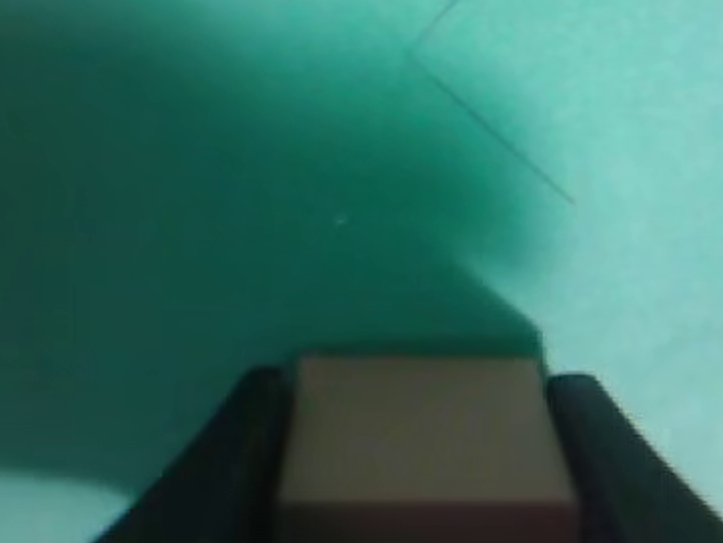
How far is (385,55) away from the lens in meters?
0.119

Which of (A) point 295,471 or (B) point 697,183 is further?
(B) point 697,183

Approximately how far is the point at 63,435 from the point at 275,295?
0.108 feet

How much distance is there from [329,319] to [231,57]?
0.116 feet

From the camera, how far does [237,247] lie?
126 mm

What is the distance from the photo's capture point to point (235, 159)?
0.123 m

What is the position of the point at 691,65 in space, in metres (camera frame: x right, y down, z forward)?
(0.041, -0.026, 0.118)

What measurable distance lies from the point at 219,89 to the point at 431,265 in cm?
3.5

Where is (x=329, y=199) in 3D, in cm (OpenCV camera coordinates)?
(-0.4, -0.9, 12.4)

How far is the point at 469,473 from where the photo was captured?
0.326 ft

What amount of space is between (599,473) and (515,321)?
3.6 centimetres

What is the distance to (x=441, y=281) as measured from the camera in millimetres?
126

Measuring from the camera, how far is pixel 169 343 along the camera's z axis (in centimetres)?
13.0

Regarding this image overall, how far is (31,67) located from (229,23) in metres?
0.025

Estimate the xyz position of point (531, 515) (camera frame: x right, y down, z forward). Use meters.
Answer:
(0.016, 0.023, 0.095)

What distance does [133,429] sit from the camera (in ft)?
0.436

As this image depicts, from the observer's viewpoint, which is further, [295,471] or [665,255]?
[665,255]

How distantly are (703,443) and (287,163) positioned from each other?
6.6 cm

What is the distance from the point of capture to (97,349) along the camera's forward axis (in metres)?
0.130

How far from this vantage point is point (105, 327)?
0.129m
